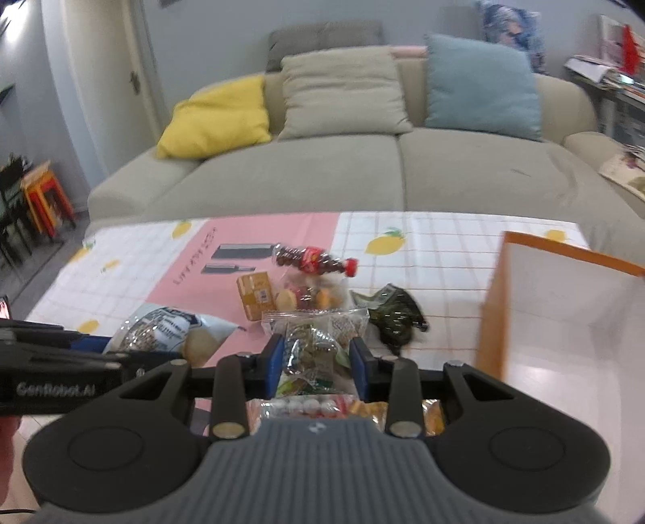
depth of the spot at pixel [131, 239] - 25.4 in
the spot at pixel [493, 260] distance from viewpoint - 16.3 in
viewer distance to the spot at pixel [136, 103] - 87.9 in
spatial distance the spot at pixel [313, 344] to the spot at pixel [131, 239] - 27.2 in
